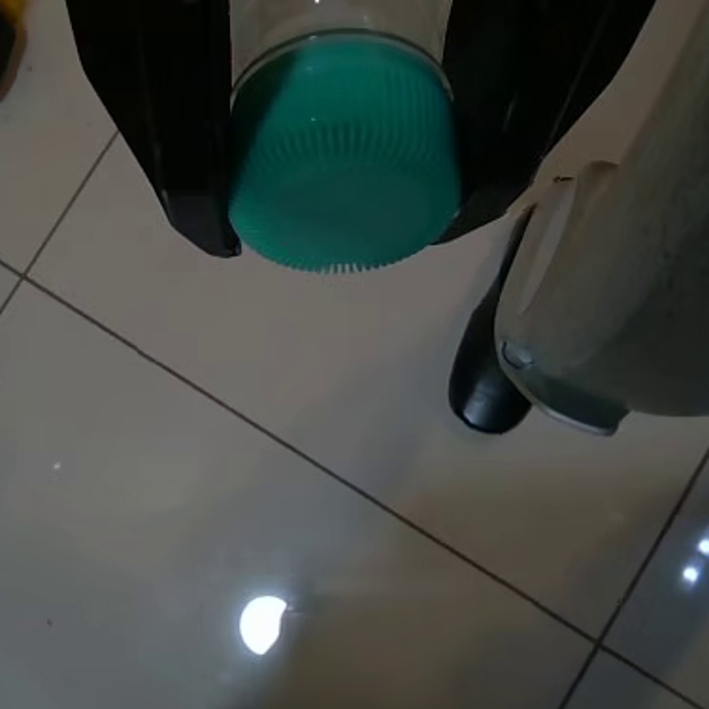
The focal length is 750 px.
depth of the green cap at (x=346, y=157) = 7.9 cm.
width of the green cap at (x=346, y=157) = 2.5 cm.
